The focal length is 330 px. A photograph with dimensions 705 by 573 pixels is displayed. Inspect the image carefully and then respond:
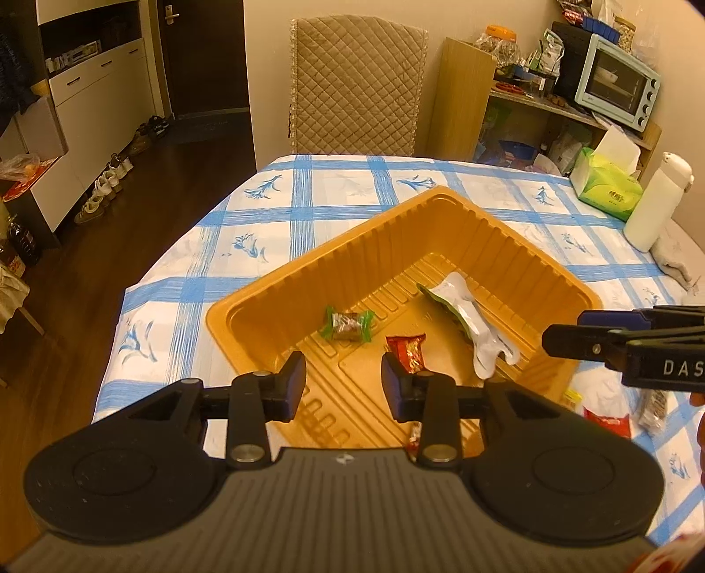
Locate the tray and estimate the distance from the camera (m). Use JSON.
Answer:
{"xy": [282, 273], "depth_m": 0.242}

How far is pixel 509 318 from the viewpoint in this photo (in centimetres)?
30.1

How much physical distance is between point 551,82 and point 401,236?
3.493ft

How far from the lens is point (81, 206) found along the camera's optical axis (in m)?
1.546

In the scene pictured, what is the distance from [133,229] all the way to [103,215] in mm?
350

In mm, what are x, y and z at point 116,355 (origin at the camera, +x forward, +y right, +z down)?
(257, -221, 73)

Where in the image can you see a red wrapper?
(413, 434)

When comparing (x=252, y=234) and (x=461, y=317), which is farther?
(x=252, y=234)

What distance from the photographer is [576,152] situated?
0.987 meters

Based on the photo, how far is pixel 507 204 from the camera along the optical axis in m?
0.441

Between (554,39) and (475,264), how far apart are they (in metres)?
1.167

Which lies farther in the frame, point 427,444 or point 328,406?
point 328,406

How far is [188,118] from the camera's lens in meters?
2.453

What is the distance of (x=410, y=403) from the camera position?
0.306ft

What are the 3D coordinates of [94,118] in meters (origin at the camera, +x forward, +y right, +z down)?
(1.480, -1.631, -1.043)

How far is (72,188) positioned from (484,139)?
2.213 m

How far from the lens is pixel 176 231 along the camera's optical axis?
146.4 cm

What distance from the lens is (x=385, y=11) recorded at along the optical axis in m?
0.864

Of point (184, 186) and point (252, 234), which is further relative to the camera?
point (184, 186)
